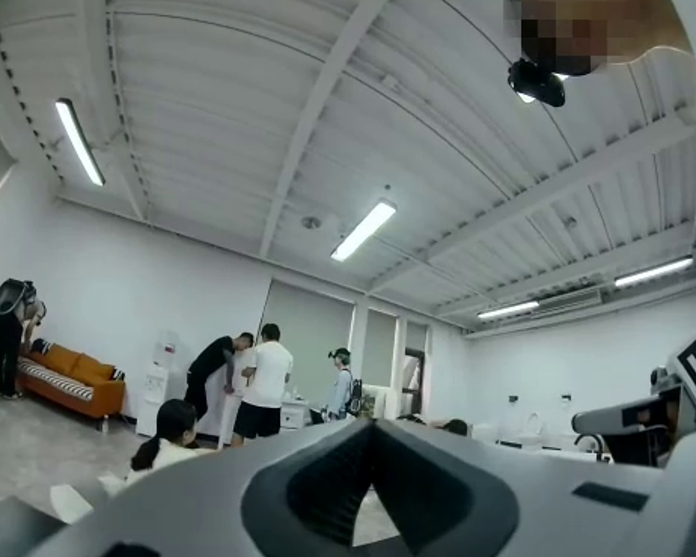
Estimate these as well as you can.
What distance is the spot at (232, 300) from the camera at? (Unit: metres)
That's 3.103 m.
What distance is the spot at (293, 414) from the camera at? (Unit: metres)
That's 2.423 m.
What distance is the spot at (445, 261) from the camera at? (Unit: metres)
That's 3.028 m.
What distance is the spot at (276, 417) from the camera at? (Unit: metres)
That's 2.031 m.
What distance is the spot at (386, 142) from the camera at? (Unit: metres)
That's 1.711 m.
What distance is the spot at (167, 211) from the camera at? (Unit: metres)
That's 2.845 m.
